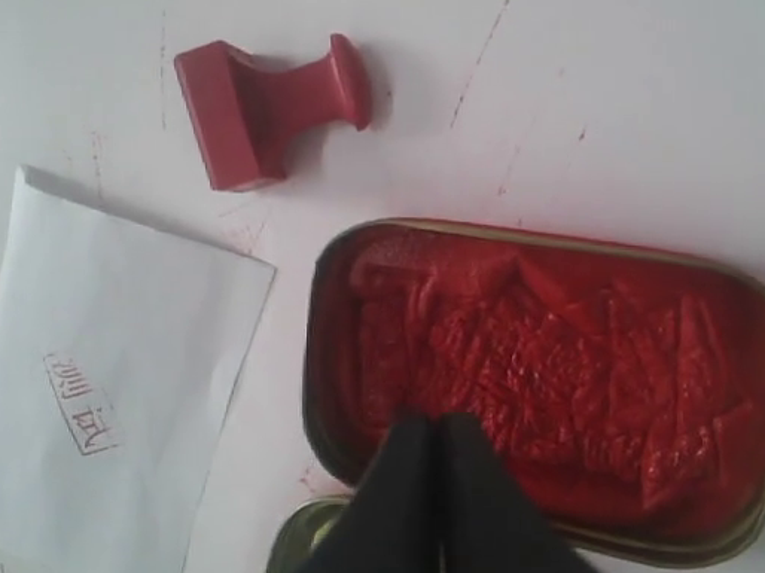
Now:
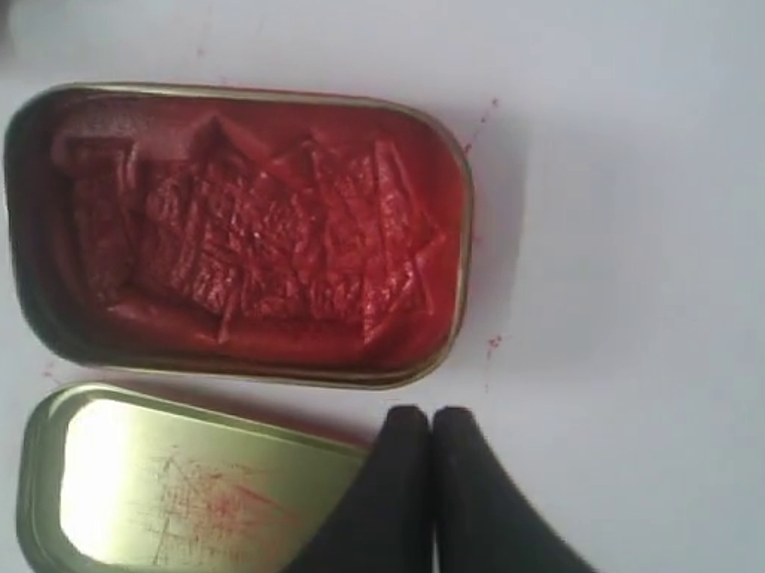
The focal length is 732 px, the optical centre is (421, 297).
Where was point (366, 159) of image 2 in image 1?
[670, 314]
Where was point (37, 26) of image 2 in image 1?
[349, 156]
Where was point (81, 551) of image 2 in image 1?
out of view
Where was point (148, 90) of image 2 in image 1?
[452, 227]
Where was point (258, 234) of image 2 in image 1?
[537, 374]
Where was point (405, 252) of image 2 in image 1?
[702, 415]
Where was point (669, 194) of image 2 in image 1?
out of view
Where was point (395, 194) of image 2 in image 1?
[698, 353]
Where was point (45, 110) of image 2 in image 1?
[356, 240]
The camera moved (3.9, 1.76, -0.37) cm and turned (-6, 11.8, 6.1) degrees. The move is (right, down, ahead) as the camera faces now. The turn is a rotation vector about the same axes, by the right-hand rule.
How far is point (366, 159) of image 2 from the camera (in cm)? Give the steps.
In image 1: (670, 314)
Lens distortion: small
Without the rotation = (670, 314) rotated by (6, -11.8, -6.1) degrees = (508, 220)
Shift in x = 508 - 366 = 142 px
Pixels from centre = 508 - 421 = 87 px
Depth = (focal length · move right - pixels from centre · move ahead) / shift = (732 · 3.9 - 87 · (-0.37)) / 142 = (2854.8 - (-32.19)) / 142 = 2886.99 / 142 = 20.3 cm
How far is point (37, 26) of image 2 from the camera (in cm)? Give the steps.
In image 1: (349, 156)
Lens distortion: small
Without the rotation = (349, 156) rotated by (6, -11.8, -6.1) degrees = (167, 84)
Shift in x = 167 - 37 = 130 px
Pixels from centre = 167 - 421 = -254 px
Depth = (focal length · move right - pixels from centre · move ahead) / shift = (732 · 3.9 - (-254) · (-0.37)) / 130 = (2854.8 - 93.98) / 130 = 2760.82 / 130 = 21.2 cm
